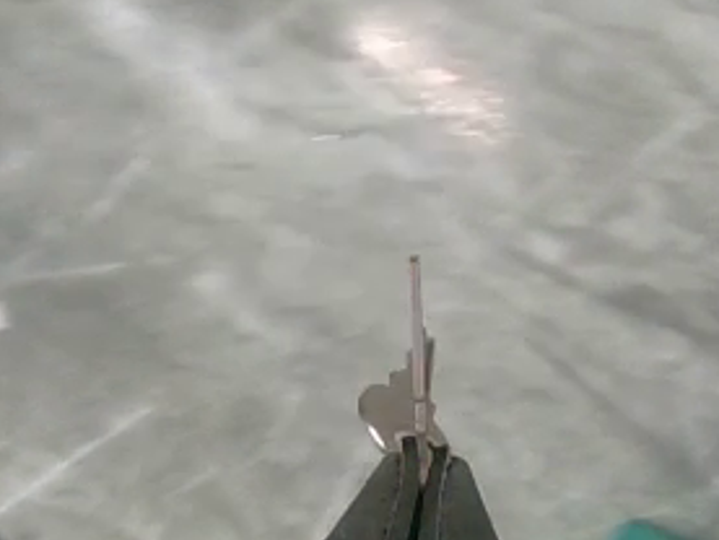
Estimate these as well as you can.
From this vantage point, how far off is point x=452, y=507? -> 11.7 centimeters
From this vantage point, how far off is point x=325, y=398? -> 25.8 centimeters
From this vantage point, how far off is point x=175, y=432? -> 28.5 centimeters
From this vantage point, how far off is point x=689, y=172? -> 20.1 centimeters
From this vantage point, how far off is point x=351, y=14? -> 22.8 centimeters
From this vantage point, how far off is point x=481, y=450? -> 24.0 centimeters
